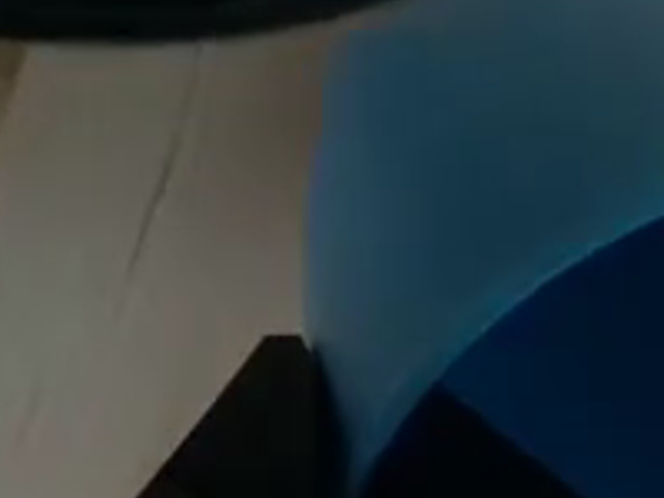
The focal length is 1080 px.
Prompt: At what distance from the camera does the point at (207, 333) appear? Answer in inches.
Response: 7.7

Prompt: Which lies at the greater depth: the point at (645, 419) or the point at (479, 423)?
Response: point at (645, 419)

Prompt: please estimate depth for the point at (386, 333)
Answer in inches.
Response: 3.5

